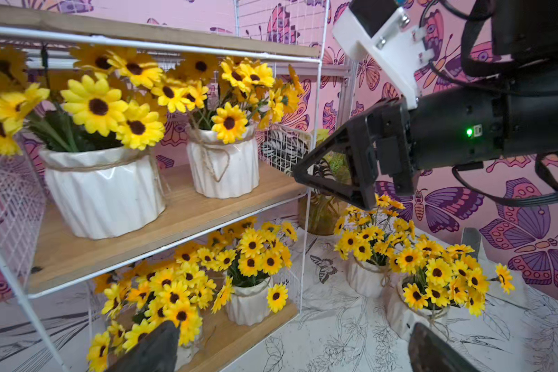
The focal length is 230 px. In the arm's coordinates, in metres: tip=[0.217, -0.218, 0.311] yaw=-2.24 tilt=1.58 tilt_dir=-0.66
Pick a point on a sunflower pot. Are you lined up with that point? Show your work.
Sunflower pot: pixel (103, 185)
Going straight down, the gripper lands: below the picture
Offset right in the picture ≈ -0.170 m
Offset up in the picture ≈ 0.127 m
Picture right, in the arm's axes = (cos(yaw), sin(yaw)) = (cos(-2.24), sin(-2.24)) = (-0.620, -0.784)
Picture up, in the arm's axes = (-sin(yaw), cos(yaw)) = (0.784, -0.620)
Move = offset right · picture right + offset up · picture up = -0.170 · (-0.620, -0.784) + 0.127 · (0.784, -0.620) = (0.205, 0.055) m
Target = tip + move = (0.217, -0.218) + (0.205, 0.055) = (0.422, -0.163) m
Length of the move = √(0.205² + 0.055²) = 0.212 m
Lined up (within 0.02 m)? 0.212 ≥ 0.02, so no
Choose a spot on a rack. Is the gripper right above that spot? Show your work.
Rack: pixel (45, 260)
Going straight down, the gripper lands: below the picture
Offset right in the picture ≈ -0.213 m
Offset up in the picture ≈ 0.095 m
Picture right, in the arm's axes = (cos(yaw), sin(yaw)) = (cos(-2.24), sin(-2.24)) = (-0.620, -0.784)
Picture up, in the arm's axes = (-sin(yaw), cos(yaw)) = (0.784, -0.620)
Move = offset right · picture right + offset up · picture up = -0.213 · (-0.620, -0.784) + 0.095 · (0.784, -0.620) = (0.207, 0.108) m
Target = tip + move = (0.217, -0.218) + (0.207, 0.108) = (0.424, -0.110) m
Length of the move = √(0.207² + 0.108²) = 0.233 m
Lined up (within 0.02 m)? 0.233 ≥ 0.02, so no
